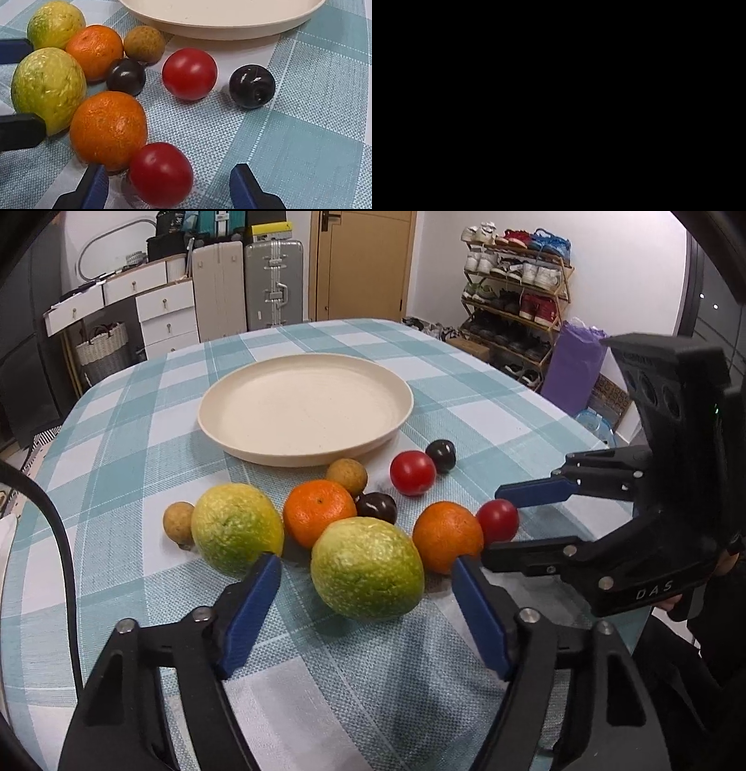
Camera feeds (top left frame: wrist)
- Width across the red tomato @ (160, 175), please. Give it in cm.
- Best guess: 2.7 centimetres.
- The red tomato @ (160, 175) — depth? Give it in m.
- That's 0.114 metres.
